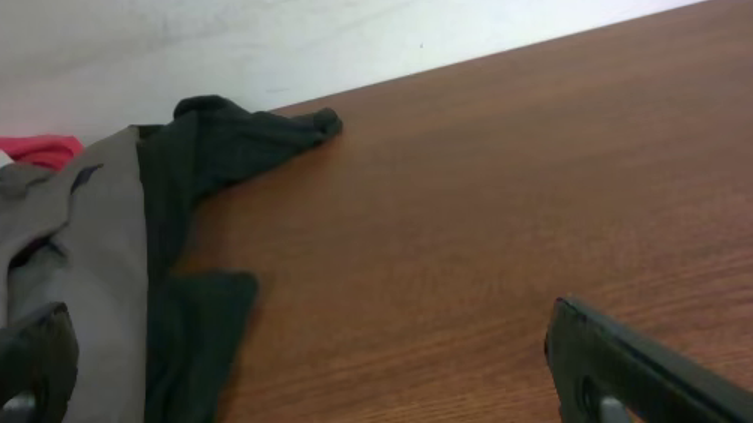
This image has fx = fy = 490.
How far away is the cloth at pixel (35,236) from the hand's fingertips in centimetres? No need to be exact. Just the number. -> 28
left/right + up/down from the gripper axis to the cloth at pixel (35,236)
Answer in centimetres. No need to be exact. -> 18 left, then 11 down
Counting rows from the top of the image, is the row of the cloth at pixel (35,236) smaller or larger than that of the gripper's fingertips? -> smaller
